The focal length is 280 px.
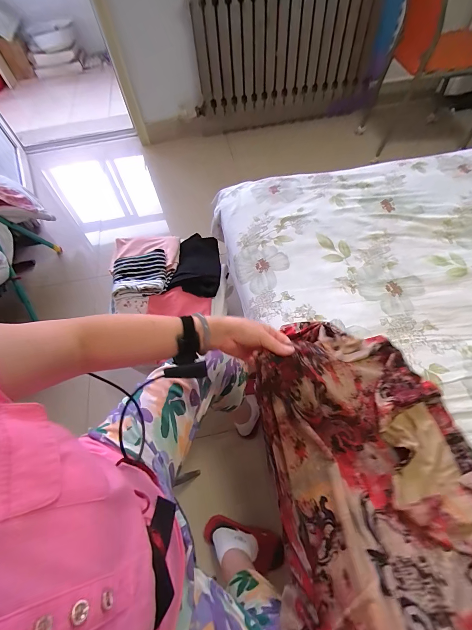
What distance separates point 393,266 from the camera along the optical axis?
70.6cm

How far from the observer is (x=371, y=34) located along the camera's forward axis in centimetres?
156.9

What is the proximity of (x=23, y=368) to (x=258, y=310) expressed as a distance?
465 mm

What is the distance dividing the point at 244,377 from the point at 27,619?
2.039 ft

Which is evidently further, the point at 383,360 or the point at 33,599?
the point at 383,360

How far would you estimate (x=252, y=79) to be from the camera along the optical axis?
5.273 feet

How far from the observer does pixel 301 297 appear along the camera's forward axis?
659mm

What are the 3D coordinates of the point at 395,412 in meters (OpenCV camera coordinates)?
(0.286, 0.175, 0.509)

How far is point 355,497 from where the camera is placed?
419 millimetres

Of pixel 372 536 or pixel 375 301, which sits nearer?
pixel 372 536

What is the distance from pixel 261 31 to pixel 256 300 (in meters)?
1.731

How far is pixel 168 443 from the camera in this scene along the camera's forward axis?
21.01 inches

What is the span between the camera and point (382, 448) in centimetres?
48.7

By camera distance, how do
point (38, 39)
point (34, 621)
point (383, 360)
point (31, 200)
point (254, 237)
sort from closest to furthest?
point (34, 621) < point (383, 360) < point (254, 237) < point (31, 200) < point (38, 39)

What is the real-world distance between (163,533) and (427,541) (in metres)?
0.369

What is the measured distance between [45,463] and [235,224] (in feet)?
2.310

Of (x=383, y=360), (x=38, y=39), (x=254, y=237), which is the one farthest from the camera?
(x=38, y=39)

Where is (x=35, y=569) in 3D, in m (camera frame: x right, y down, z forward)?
(-0.132, 0.168, 0.188)

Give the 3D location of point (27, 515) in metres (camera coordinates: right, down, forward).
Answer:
(-0.145, 0.139, 0.198)

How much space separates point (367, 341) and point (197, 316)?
14.16 inches

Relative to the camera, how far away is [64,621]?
187 mm

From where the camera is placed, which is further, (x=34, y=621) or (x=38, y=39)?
(x=38, y=39)

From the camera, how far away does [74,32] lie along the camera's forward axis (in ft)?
6.147
